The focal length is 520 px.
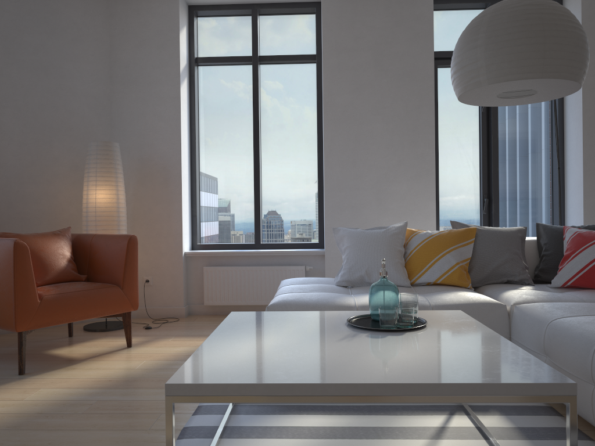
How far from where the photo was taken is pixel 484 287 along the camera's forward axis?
340 centimetres

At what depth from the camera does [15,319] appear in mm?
2948

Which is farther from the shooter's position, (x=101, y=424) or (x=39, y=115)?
(x=39, y=115)

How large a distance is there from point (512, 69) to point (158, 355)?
267 centimetres

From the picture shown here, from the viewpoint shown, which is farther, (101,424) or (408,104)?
(408,104)

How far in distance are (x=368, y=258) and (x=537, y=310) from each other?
3.81ft

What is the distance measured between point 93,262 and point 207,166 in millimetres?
1773

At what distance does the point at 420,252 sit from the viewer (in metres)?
3.47

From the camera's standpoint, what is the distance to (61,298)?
317 centimetres

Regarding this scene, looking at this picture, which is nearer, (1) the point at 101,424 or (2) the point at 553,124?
(1) the point at 101,424

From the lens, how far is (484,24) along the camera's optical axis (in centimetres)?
227

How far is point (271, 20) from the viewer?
202 inches

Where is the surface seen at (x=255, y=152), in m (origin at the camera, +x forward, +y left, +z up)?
(5.03, 0.41, 0.69)

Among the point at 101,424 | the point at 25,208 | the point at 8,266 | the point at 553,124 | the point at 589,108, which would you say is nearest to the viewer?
the point at 101,424

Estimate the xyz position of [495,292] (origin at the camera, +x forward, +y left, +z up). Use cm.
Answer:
(317, -122, -43)

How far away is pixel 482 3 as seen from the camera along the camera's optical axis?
495 centimetres

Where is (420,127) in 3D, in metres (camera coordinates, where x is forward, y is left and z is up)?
(4.63, -1.10, 0.86)

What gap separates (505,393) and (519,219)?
13.4ft

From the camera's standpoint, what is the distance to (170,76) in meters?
4.71

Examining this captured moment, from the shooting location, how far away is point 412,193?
15.2ft

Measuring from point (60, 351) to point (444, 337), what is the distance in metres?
2.77

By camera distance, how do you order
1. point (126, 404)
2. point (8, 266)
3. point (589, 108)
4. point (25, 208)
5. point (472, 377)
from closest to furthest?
point (472, 377), point (126, 404), point (8, 266), point (25, 208), point (589, 108)

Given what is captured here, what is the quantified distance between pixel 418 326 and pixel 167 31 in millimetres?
3801
